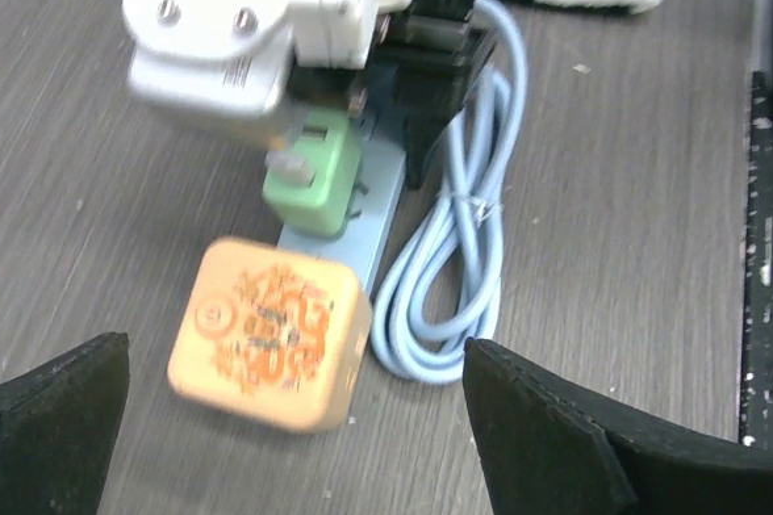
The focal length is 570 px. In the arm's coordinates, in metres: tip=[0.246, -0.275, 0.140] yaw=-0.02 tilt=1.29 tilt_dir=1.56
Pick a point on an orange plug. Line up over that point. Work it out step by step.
Orange plug: at (270, 333)
Where the gripper would land: (300, 374)
Error right in the picture ≈ -0.009 m
Error up in the picture ≈ 0.013 m
Picture right, in the arm's axes = (cos(yaw), sin(yaw)) = (cos(-0.02), sin(-0.02)) = (1.000, -0.020)
Picture up, in the arm's axes = (-sin(yaw), cos(yaw)) = (0.020, 1.000)
Move = error right * picture right + error up * picture up = -0.009 * (1.000, -0.020) + 0.013 * (0.020, 1.000) = (-0.009, 0.013) m
Target = tip + move = (0.246, -0.275) + (-0.009, 0.013) = (0.237, -0.262) m
Distance to move = sqrt((-0.009)^2 + 0.013^2) = 0.016 m
Lined up already (within 0.02 m)? 0.016 < 0.02, so yes
